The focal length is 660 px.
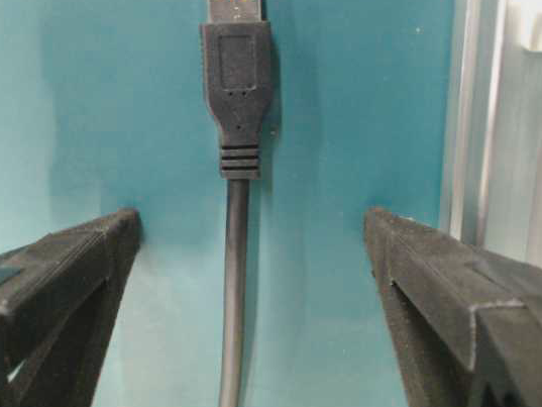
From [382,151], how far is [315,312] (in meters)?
0.05

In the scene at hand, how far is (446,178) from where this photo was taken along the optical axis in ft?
0.53

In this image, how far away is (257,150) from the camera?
15.0 centimetres

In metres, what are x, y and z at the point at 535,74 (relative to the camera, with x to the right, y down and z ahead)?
(0.052, -0.025, 0.130)

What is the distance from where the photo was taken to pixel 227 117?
0.479 ft

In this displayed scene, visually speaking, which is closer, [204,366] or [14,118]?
[14,118]

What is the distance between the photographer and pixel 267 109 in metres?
0.16

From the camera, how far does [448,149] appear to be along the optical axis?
0.517 feet

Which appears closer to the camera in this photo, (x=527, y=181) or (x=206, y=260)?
(x=527, y=181)

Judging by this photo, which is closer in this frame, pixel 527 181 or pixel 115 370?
pixel 527 181

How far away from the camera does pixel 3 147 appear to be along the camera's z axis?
6.17 inches

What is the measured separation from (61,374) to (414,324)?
2.73 inches

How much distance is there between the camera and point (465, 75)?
0.14 m

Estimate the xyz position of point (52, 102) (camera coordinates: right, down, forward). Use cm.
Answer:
(-5.1, -2.4, 15.3)

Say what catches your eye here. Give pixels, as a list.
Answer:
- USB cable (234, 135)

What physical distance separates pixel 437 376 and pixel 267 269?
0.06 meters

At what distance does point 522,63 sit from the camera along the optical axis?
0.424 feet
